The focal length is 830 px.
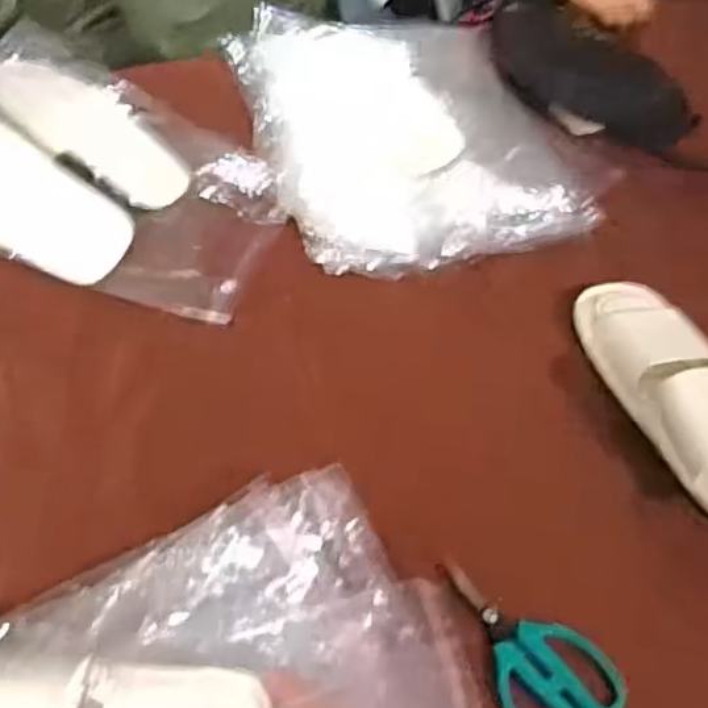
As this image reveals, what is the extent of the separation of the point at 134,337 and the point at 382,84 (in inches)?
18.30

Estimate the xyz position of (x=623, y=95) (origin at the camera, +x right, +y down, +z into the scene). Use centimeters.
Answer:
(33.0, -31.7, 99.8)

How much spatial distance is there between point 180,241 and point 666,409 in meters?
0.481

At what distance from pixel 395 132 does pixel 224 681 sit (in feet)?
2.011

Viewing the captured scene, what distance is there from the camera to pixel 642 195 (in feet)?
3.184

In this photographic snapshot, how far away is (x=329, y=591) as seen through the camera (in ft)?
2.080

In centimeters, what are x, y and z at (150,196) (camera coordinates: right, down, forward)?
(-21.4, -16.5, 85.9)

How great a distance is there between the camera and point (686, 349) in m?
0.774

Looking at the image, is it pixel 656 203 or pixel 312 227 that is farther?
pixel 656 203

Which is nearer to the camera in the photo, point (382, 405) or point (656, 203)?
point (382, 405)

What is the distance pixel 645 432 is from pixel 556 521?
11.5cm

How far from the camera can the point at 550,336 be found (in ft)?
2.663

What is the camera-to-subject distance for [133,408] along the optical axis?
71.6cm

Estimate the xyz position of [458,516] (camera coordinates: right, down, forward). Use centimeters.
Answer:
(8.9, 13.7, 73.3)

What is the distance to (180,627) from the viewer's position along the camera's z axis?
61.6 centimetres

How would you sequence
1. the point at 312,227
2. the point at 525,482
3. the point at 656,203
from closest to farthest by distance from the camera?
the point at 525,482 → the point at 312,227 → the point at 656,203

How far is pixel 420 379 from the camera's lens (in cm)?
77.3

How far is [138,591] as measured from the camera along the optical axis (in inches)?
24.66

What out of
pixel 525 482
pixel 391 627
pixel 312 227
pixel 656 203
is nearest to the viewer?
pixel 391 627

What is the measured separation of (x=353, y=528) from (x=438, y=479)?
0.392ft

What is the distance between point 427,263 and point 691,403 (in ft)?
0.917

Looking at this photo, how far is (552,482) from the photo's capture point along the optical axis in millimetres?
737
